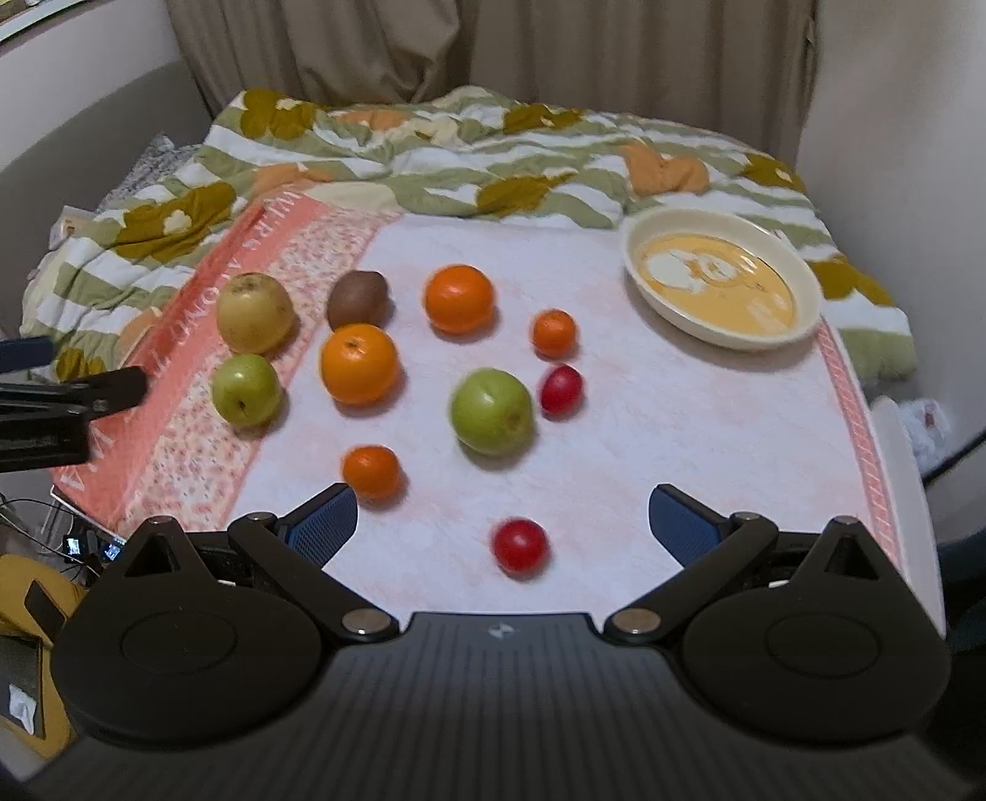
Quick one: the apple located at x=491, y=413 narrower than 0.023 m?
no

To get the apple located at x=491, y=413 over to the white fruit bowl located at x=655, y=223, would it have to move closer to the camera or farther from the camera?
farther

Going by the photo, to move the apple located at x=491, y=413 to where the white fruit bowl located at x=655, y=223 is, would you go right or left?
right

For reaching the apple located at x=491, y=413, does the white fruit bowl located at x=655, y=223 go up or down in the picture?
down

